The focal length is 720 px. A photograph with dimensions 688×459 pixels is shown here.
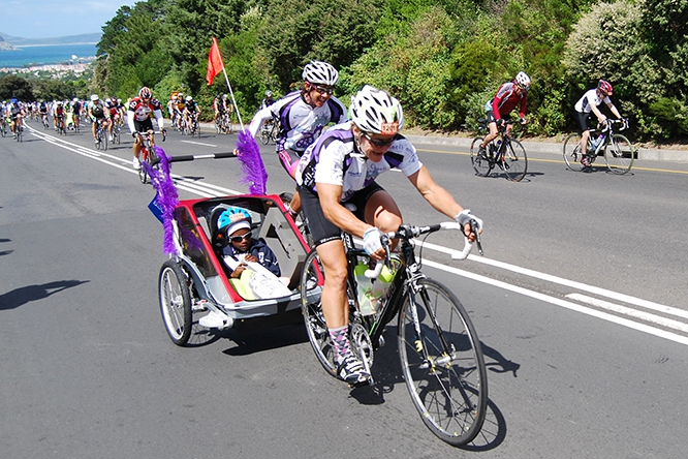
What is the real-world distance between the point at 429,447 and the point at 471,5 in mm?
27787

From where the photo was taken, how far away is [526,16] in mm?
24526

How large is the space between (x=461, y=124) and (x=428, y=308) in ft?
67.7

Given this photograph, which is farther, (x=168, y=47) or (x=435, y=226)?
(x=168, y=47)

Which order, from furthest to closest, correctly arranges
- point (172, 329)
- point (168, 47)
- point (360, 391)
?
point (168, 47) → point (172, 329) → point (360, 391)

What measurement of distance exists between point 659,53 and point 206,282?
50.4 ft

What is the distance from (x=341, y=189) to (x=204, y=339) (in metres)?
2.23

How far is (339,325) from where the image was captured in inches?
175

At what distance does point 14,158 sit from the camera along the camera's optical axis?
24204mm

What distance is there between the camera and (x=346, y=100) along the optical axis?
31447mm

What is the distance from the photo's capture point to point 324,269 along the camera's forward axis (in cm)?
452

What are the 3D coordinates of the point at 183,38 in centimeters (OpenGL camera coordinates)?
(-1183, 1403, -5272)

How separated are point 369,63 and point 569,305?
25.5 m

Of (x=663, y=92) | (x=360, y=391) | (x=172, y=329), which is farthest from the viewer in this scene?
(x=663, y=92)

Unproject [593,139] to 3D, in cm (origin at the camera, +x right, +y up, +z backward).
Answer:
(495, 179, -1434)

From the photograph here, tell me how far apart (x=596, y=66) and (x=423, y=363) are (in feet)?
52.1

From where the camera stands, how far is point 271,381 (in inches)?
192

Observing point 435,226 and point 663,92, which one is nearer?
point 435,226

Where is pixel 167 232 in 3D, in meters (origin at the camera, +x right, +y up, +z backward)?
(-1.53, -0.02, -6.18)

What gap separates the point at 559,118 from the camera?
777 inches

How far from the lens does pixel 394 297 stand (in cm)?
419

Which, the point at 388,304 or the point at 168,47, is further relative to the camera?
the point at 168,47

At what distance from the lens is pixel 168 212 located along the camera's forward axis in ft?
20.2
